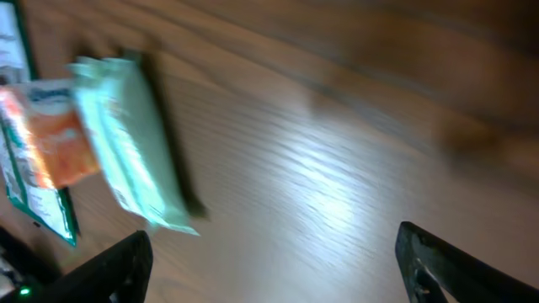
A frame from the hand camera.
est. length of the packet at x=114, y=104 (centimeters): 11
